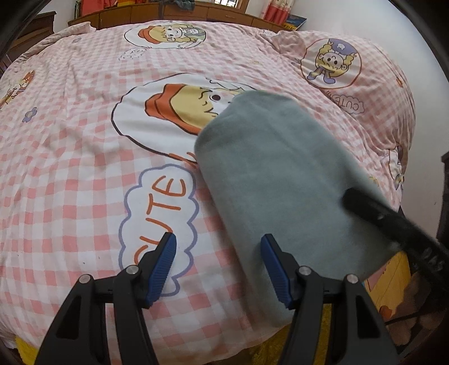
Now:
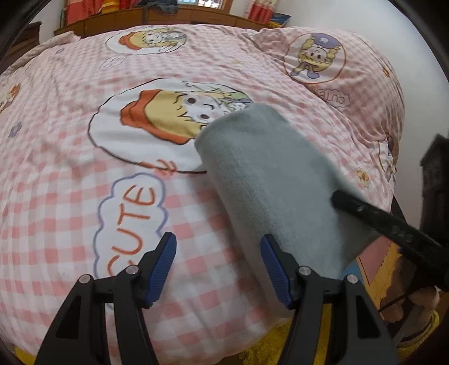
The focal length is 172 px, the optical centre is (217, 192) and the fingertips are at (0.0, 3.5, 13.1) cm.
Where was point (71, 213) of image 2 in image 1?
[94, 201]
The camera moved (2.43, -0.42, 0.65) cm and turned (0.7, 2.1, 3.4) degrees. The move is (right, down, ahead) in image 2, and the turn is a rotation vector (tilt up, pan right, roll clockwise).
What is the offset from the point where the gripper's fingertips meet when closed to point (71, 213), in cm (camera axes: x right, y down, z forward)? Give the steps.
Match in image 1: (94, 201)
Lens distortion: too large to triangulate
Depth ≈ 13.6 cm
Right of the camera ≈ -15.9 cm
Down from the camera ≈ 2.3 cm
Offset = (right, down, depth) - fingertips = (-15.9, 2.3, 13.6) - (0.0, 3.5, 13.1) = (-15.9, -1.2, 0.5) cm
If I closed now, would that point be between the fingertips? no
